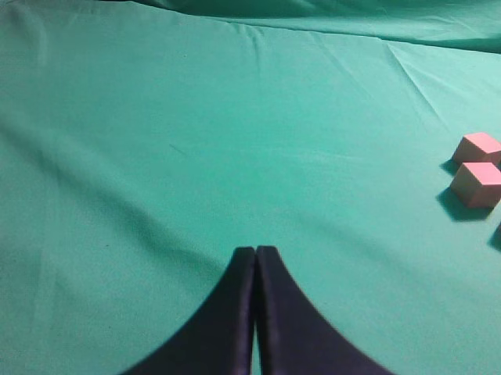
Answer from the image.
Input: How far from the camera would you say the cube near (475,183) is? [meters]
Output: 0.333 m
Input: Is the target, the cube near (475,183), left or right of where the fingers are?
Output: Right
